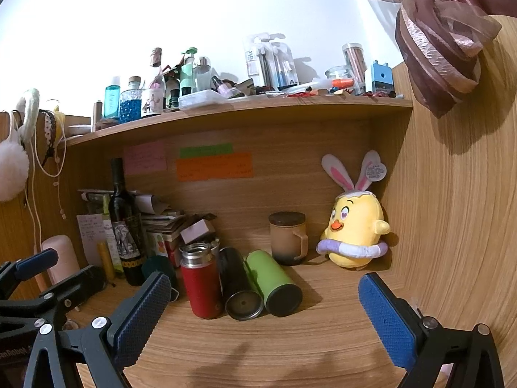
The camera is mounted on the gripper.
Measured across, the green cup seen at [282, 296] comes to 0.056 m.
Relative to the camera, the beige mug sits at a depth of 0.510 m.
